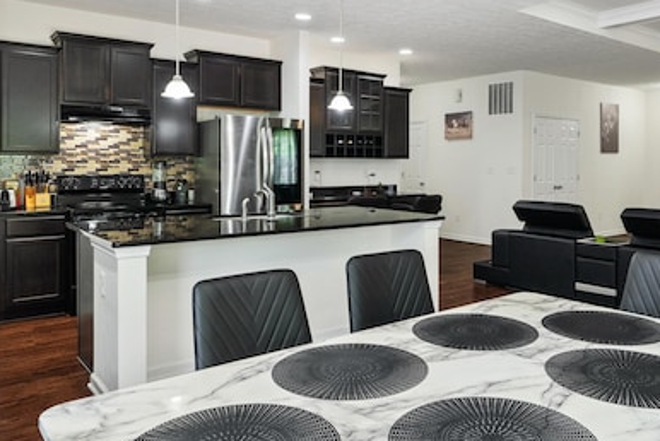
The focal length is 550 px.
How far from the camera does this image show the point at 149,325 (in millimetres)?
3512

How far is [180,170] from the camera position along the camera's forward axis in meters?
6.38

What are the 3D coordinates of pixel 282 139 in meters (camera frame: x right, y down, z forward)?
(-0.49, -0.90, 6.08)

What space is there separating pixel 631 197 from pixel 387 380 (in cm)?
1009

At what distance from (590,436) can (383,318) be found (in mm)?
1303

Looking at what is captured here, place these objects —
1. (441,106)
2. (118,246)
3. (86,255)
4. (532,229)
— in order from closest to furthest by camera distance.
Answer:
(118,246) < (86,255) < (532,229) < (441,106)

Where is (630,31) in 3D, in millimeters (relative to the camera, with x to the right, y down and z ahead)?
(3548, -2231, 5953)

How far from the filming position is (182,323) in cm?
362

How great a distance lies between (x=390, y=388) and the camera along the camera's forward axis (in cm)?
152

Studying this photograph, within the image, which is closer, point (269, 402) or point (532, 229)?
point (269, 402)

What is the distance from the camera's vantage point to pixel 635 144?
9.88 metres

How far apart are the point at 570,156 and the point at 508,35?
3677 mm

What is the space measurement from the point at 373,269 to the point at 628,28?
527 cm

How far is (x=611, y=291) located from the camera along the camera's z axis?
4578 millimetres

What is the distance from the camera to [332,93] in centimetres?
687

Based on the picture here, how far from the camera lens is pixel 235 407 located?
57.0 inches

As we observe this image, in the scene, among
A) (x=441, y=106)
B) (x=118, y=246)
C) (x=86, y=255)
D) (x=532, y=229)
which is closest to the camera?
(x=118, y=246)

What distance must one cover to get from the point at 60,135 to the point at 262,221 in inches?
110

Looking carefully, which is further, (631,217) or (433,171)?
(433,171)

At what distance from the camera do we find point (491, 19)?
5.19 m

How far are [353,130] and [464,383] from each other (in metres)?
5.77

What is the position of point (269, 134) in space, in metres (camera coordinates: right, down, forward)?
(-0.61, -0.91, 5.85)

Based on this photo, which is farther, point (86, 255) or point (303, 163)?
point (303, 163)
